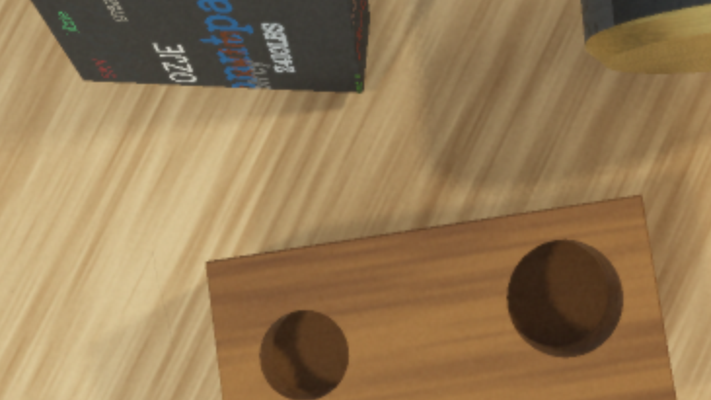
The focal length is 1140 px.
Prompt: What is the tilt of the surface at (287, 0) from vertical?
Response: 18 deg.

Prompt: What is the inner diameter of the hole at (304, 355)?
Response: 0.019 metres.

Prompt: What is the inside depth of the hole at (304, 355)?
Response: 0.017 metres.

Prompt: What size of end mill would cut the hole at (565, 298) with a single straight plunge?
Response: 0.025 metres.

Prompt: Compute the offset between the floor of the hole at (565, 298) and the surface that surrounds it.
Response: 0.027 metres.

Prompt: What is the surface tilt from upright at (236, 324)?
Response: 90 deg.

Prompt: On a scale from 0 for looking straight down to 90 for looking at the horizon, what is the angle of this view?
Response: 6 deg.

